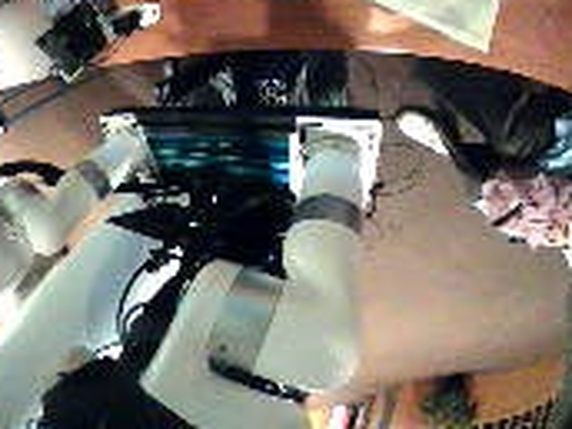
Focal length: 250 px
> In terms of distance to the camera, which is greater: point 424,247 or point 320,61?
point 424,247
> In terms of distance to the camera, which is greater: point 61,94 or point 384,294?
point 384,294
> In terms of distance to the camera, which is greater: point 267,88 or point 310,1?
point 267,88
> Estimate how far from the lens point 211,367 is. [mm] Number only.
204
